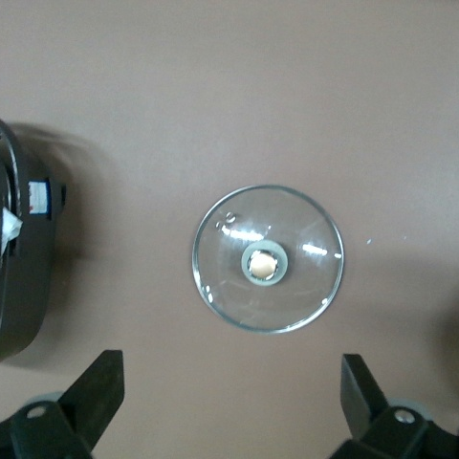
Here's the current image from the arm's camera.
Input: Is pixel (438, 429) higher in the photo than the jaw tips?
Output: No.
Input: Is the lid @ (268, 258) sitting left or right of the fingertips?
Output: I'm going with right.
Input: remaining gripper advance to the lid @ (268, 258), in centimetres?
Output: 38.0 cm.
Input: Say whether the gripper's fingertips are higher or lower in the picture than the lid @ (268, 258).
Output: The gripper's fingertips are lower in the picture.
